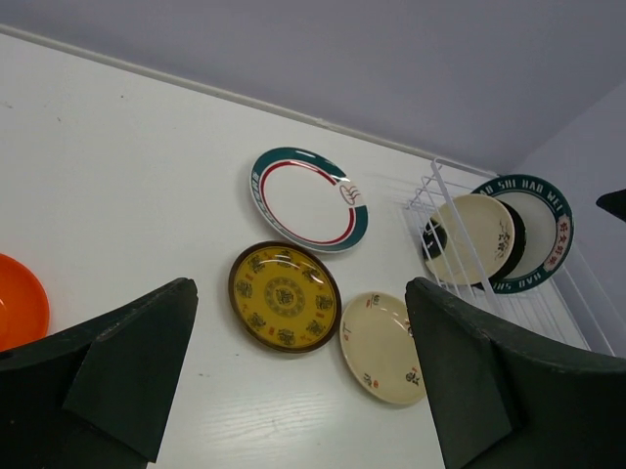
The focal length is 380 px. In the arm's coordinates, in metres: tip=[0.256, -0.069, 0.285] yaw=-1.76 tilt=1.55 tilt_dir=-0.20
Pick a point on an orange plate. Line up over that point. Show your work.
Orange plate: pixel (24, 310)
Where the gripper would land: (172, 427)
Gap right in the image ≈ -0.148 m
Gap up in the image ≈ 0.081 m
Image right, in the arm's axes = (cos(yaw), sin(yaw)) = (cos(-1.76), sin(-1.76)) = (-0.188, -0.982)
Image up, in the arm's axes = (-sin(yaw), cos(yaw)) = (0.982, -0.188)
Move = gap right × image right + gap up × image up = -0.148 × (-0.188, -0.982) + 0.081 × (0.982, -0.188) = (0.107, 0.130) m
Target = tip + move = (0.256, -0.069) + (0.107, 0.130) = (0.363, 0.061) m
Distance to move = √(0.107² + 0.130²) = 0.168 m
Lined up already (within 0.02 m)? 0.168 ≥ 0.02, so no
